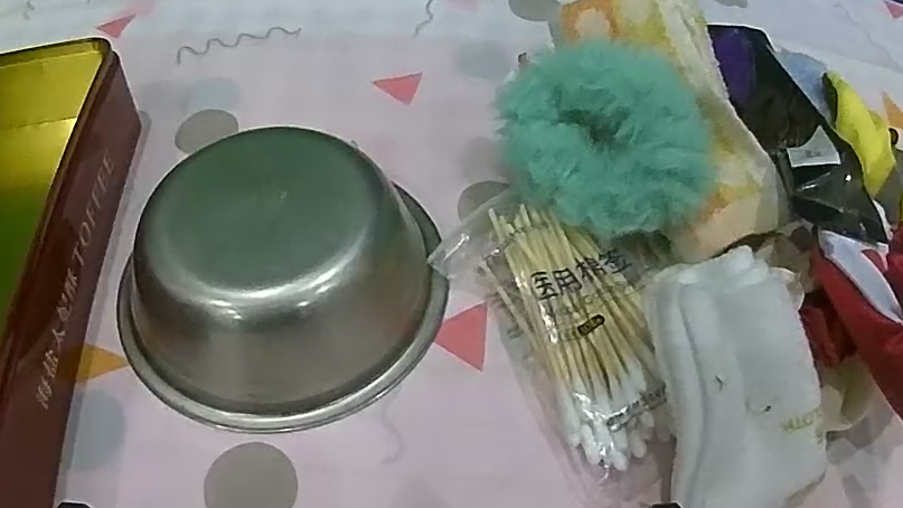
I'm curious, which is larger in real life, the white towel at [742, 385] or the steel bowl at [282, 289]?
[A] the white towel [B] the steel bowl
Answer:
[B]
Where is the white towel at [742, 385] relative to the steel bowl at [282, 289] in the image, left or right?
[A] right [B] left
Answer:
[A]
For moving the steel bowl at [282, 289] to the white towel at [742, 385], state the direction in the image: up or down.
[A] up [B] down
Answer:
[B]
